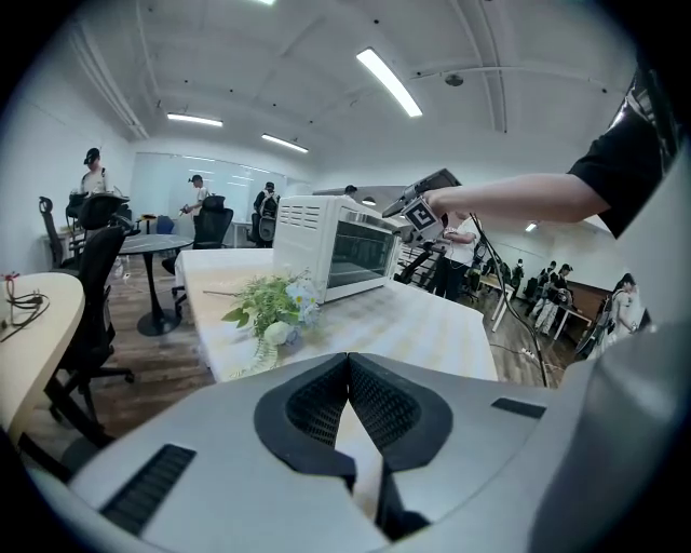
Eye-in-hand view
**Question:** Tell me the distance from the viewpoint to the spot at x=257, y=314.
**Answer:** around 26.7 centimeters

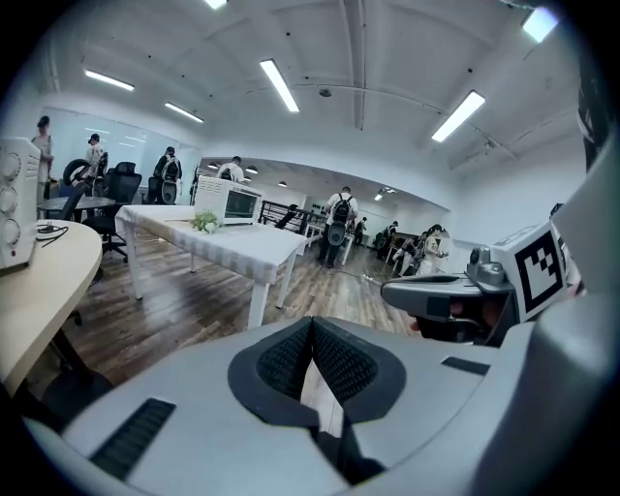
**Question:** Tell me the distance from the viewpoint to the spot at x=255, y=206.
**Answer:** around 111.3 centimeters

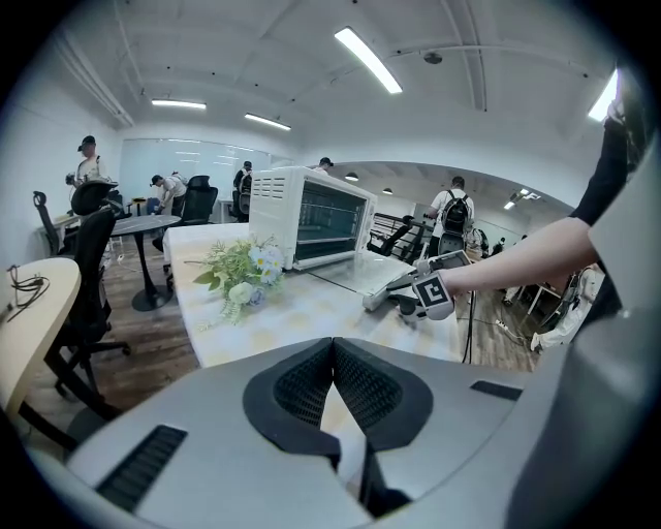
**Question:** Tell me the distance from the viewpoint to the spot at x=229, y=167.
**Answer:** around 342.0 centimeters

